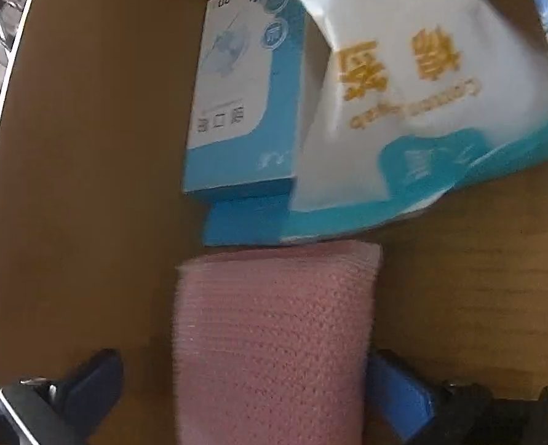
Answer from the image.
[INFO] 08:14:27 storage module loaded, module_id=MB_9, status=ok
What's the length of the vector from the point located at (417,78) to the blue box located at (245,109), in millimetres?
85

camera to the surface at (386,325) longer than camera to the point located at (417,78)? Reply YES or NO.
YES.

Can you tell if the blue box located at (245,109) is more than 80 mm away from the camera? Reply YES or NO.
YES.

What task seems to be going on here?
The gripper seems to be about to pick up the pink fabric-like item.

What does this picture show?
It shows a gripper's view of a pink textured item, a blue and white box and a white and teal package on a brown surface.

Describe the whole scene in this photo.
A pink, textured, fabric-like item lies at the bottom of the view between the two dark tips of a gripper. Above it are a blue and white box and a white and teal plastic package with gold lettering. They all rest on a brown surface, with a plain brown panel along the left side.

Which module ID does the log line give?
MB_9

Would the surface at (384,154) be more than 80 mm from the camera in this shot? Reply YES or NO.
YES.

